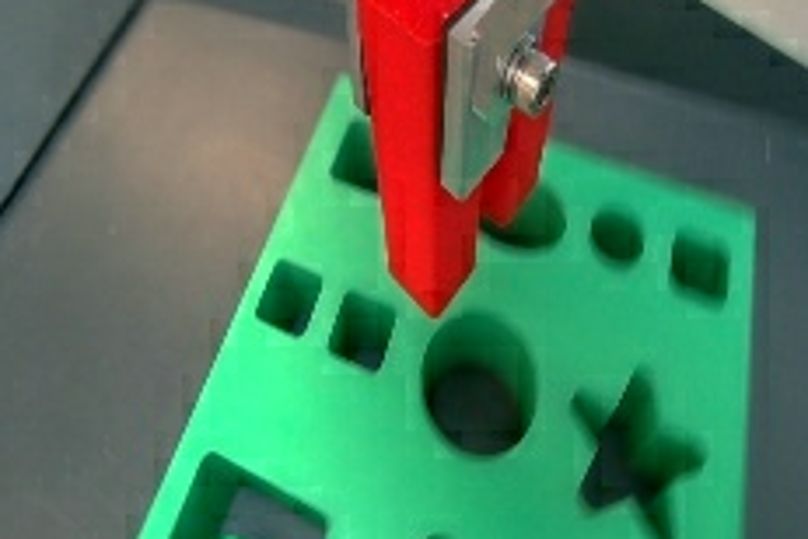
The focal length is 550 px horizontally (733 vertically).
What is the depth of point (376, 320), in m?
0.278
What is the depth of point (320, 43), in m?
0.402
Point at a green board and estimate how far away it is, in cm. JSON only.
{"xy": [533, 470], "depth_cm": 22.8}
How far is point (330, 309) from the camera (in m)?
0.263
